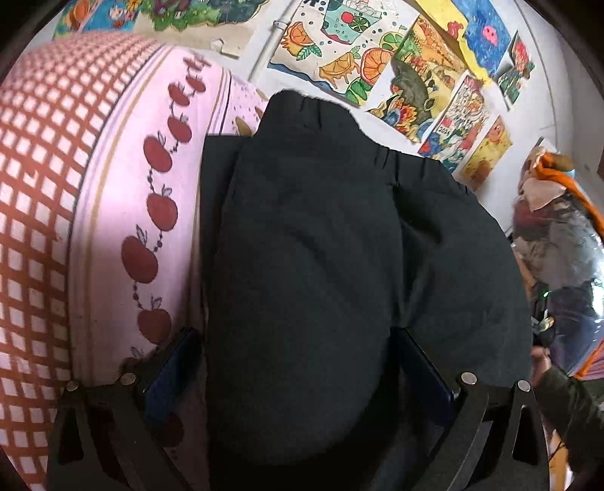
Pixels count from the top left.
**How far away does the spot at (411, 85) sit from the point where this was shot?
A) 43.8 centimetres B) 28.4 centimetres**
A) 43.8 centimetres

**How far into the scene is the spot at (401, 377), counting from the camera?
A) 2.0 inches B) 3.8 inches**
B) 3.8 inches

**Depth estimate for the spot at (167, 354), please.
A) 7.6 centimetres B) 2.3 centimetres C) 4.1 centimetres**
A) 7.6 centimetres

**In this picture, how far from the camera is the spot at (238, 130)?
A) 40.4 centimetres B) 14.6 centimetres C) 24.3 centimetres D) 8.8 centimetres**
B) 14.6 centimetres

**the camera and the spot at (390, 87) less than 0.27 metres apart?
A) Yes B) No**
B) No

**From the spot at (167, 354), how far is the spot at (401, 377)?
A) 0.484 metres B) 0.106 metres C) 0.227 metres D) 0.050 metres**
B) 0.106 metres

